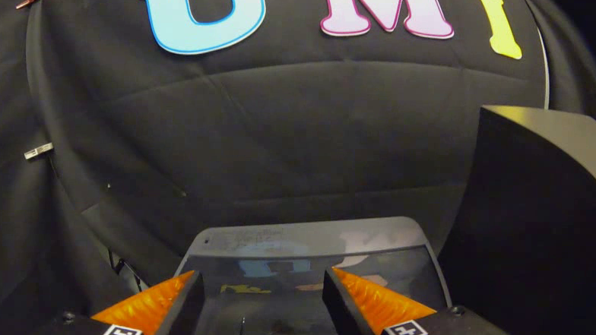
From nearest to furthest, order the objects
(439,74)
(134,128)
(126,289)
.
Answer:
(439,74) < (134,128) < (126,289)

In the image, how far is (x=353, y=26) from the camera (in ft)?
1.541

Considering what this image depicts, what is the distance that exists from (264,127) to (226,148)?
0.115 meters

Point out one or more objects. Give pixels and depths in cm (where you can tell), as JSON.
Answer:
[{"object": "dark box", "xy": [531, 220]}, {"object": "black cloth wall", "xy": [227, 121], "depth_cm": 57.2}, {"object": "washer", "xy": [303, 251]}]

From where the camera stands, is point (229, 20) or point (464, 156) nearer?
point (229, 20)

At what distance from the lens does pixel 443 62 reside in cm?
49.9

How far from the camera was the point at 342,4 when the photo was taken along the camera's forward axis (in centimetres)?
44.1

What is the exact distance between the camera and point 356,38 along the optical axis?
0.484 metres

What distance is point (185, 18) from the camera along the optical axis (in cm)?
44.0

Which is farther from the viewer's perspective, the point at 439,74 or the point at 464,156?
the point at 464,156

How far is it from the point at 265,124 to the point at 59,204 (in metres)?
0.784

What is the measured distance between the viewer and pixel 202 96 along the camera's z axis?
1.770ft

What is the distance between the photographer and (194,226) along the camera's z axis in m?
0.737

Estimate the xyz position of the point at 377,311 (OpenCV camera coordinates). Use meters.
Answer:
(0.039, 0.073, 0.090)

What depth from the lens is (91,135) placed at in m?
0.567

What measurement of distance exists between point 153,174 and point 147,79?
0.320 meters

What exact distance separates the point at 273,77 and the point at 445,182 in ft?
1.919

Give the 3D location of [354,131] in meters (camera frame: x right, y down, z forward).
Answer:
(0.138, -0.101, 0.588)
